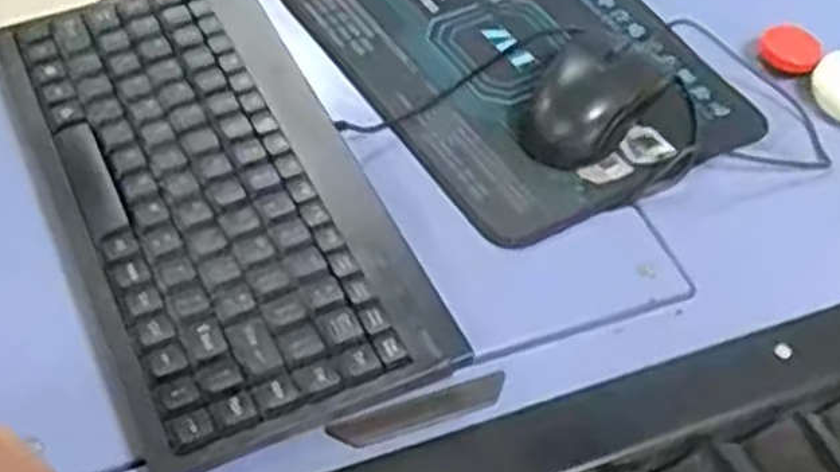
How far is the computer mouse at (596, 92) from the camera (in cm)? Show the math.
Opposite edges: (633, 44), (534, 160)
Real size ≈ 8.8 cm
Size in pixels = sqrt((633 - 534)^2 + (160 - 44)^2) = 153 px
Focal length ≈ 970 px
Depth = focal length * real size / size in pixels = 970 * 8.8 / 153 = 55.8 cm
